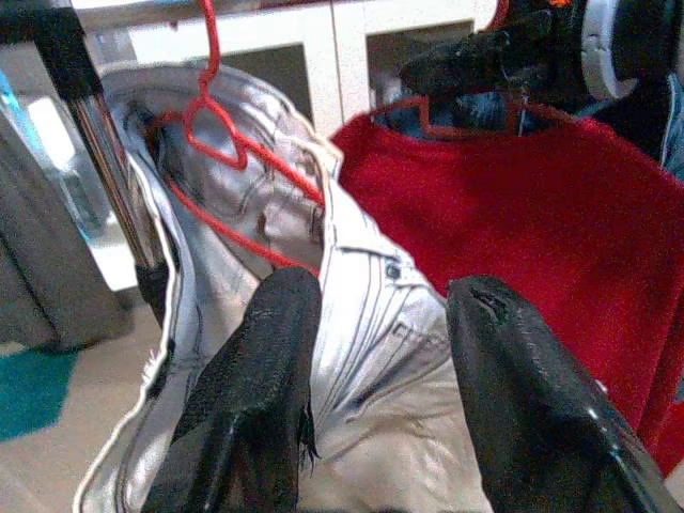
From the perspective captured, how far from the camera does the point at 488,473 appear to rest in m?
0.079

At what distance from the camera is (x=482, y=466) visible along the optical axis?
0.271 ft

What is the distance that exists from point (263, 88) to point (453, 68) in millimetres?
128

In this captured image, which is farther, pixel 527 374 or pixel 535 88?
pixel 535 88

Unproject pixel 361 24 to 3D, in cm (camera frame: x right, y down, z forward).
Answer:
(2.3, -44.0, 82.8)

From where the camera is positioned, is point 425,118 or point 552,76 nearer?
point 552,76

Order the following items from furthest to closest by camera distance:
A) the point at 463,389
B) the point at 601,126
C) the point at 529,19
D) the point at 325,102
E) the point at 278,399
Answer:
the point at 325,102, the point at 601,126, the point at 529,19, the point at 463,389, the point at 278,399

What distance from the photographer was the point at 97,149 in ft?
0.851

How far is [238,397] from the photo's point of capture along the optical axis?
0.061 meters

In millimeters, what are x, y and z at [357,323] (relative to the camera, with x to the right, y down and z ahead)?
(4, 33, 213)

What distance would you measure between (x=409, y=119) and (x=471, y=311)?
0.377 meters

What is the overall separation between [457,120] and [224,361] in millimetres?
376

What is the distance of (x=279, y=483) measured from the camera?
0.227 ft

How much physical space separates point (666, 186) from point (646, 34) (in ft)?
0.543

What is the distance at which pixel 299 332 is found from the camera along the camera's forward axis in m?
0.075

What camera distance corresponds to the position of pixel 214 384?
64 millimetres

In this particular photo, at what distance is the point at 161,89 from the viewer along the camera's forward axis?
0.300 m

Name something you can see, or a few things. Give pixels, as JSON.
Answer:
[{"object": "red hanger", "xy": [219, 140]}]
